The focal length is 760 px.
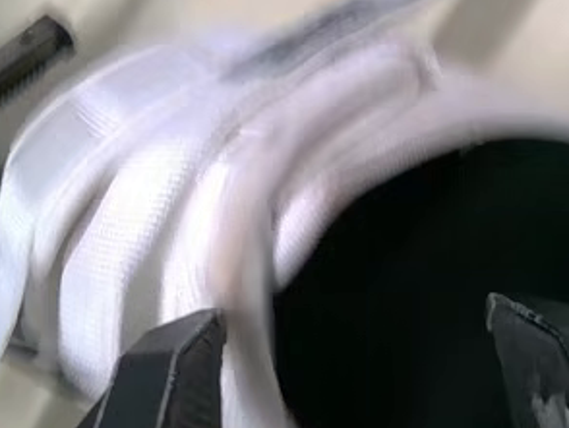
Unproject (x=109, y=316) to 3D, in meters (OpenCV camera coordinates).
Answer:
(-0.030, 0.018, 0.129)

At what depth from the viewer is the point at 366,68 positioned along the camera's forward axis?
0.462 ft

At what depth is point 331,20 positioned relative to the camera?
0.486ft

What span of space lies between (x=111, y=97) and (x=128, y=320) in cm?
4.9

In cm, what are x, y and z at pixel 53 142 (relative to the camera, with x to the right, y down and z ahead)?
(-4.6, -1.4, 15.4)

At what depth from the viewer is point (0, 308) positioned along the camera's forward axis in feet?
0.514

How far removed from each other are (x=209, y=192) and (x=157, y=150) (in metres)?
0.017

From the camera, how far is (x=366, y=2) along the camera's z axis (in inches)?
5.88

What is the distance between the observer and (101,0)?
314 millimetres

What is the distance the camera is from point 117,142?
143 millimetres

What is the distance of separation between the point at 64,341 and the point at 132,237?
0.094 feet

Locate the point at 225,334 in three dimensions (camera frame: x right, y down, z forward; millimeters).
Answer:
(-9, 18, 113)

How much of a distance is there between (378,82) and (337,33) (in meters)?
0.012

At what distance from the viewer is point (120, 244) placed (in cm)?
13.0

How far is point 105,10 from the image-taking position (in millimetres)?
309

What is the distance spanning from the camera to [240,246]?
120 millimetres

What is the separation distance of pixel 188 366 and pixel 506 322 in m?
0.043
